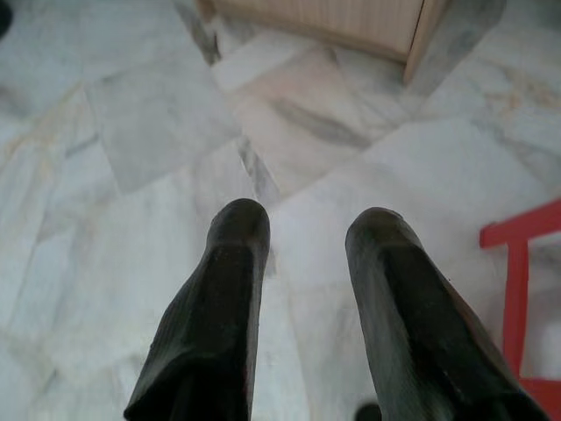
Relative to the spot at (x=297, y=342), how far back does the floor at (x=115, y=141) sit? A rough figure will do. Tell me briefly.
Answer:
Close to 23 cm.
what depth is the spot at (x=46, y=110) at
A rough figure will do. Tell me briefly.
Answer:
About 94 cm from the camera.
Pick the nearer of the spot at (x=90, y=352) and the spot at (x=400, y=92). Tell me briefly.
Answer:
It's the spot at (x=90, y=352).
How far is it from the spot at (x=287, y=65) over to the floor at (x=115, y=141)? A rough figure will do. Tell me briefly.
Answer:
That's roughly 47 cm.
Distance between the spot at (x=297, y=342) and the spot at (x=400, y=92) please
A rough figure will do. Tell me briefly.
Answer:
Estimated: 60 cm.
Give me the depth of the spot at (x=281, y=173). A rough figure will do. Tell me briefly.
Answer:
79 cm or so.
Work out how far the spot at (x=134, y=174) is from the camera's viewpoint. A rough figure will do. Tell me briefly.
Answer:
Roughly 84 cm from the viewpoint.
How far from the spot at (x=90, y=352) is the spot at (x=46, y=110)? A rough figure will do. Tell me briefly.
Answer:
About 65 cm, straight-line.
